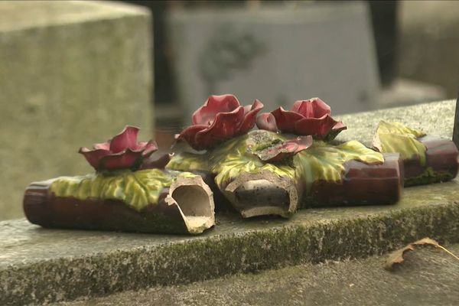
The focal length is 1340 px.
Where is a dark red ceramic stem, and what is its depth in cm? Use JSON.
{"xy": [360, 185], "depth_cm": 112.5}
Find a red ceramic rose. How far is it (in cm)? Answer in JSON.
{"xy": [303, 120], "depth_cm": 112.6}
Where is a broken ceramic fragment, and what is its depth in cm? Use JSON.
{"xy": [295, 174], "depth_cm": 110.0}
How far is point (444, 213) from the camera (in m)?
1.130
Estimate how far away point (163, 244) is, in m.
1.073
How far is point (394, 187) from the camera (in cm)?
112.3
